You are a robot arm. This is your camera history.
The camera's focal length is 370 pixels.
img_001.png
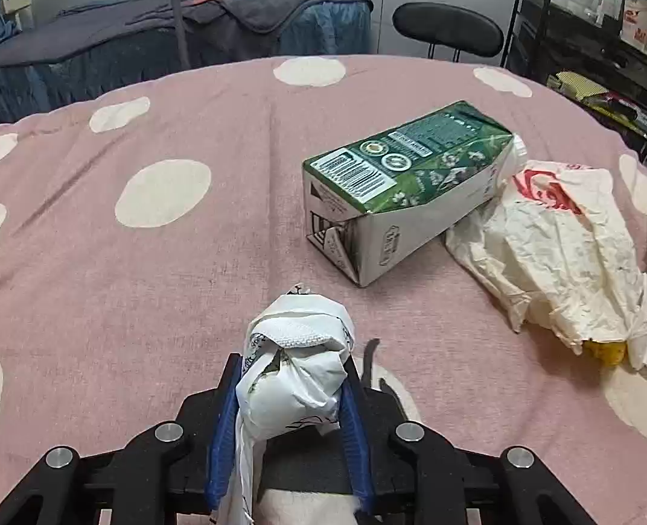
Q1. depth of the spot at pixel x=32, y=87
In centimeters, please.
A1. 85.6 centimeters.

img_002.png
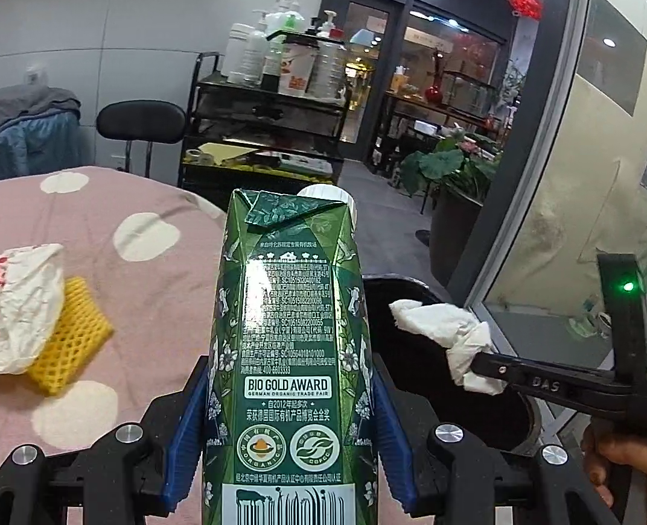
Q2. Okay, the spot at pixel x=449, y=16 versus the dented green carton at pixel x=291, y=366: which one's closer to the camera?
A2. The dented green carton at pixel x=291, y=366.

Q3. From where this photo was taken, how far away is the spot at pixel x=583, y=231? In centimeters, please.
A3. 161.3 centimeters.

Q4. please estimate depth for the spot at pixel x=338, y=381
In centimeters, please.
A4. 9.8 centimeters.

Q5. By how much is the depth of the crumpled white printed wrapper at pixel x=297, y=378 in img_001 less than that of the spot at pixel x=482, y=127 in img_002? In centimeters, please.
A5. 388.1 centimeters.

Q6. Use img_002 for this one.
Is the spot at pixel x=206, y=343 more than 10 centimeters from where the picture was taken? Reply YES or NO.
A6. YES.

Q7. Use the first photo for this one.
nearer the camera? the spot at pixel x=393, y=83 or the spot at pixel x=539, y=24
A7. The spot at pixel x=393, y=83.

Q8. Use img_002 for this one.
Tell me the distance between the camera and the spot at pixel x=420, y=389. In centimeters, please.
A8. 52.6 centimeters.

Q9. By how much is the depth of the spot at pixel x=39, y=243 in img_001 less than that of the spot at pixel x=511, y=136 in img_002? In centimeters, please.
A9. 126.1 centimeters.

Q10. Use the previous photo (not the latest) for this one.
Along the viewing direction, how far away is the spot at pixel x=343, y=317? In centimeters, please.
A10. 12.1 centimeters.

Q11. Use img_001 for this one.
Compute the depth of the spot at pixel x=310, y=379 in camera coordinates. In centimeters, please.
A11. 10.5 centimeters.

